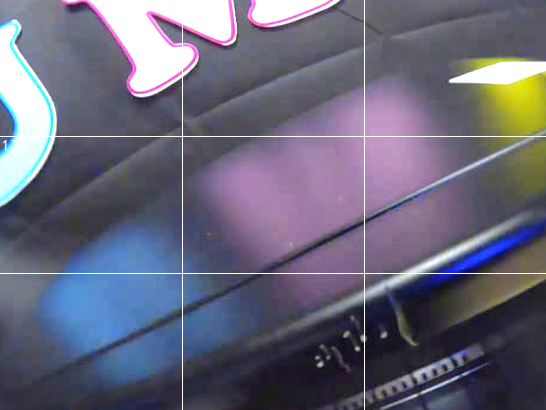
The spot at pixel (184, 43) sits 509 mm from the camera.
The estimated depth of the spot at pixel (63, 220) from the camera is 561 mm.
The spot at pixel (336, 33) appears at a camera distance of 515 mm.
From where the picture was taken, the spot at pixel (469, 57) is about 527 mm away.
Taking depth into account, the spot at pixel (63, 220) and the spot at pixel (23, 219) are 81 mm apart.
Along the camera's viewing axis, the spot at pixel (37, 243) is 564 mm out.
